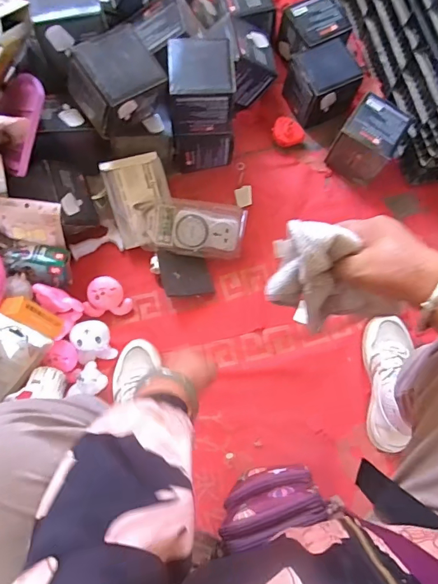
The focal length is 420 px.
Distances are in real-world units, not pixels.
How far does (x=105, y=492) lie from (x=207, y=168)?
0.758 meters

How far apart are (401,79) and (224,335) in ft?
2.118

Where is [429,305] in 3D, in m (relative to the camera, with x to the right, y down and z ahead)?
(0.163, 0.010, 0.329)

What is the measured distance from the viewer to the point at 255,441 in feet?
2.530

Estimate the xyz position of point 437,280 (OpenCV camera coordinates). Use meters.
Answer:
(0.169, -0.009, 0.328)

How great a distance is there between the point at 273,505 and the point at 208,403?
0.371 metres

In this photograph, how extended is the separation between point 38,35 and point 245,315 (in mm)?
618

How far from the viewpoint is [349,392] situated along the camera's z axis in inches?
31.56

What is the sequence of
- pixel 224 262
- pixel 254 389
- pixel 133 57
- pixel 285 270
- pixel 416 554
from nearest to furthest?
pixel 416 554 → pixel 285 270 → pixel 133 57 → pixel 254 389 → pixel 224 262

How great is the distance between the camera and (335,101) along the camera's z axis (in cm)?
90.9

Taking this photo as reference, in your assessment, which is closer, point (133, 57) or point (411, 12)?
point (133, 57)

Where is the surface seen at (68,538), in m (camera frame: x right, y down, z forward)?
(-0.093, 0.152, 0.261)

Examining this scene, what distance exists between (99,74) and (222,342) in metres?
0.506

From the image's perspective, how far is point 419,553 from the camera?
0.275 meters

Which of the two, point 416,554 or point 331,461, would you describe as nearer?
point 416,554

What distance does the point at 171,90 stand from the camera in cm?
72.4

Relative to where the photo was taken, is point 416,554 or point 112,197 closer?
point 416,554

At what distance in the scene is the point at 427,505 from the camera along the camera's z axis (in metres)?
0.392

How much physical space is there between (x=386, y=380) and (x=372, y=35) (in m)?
0.772

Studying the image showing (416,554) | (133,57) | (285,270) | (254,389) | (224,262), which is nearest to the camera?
(416,554)

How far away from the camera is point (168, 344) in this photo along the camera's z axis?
0.833 m

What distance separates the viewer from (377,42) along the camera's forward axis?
3.092ft

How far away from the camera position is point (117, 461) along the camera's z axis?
32.7 cm
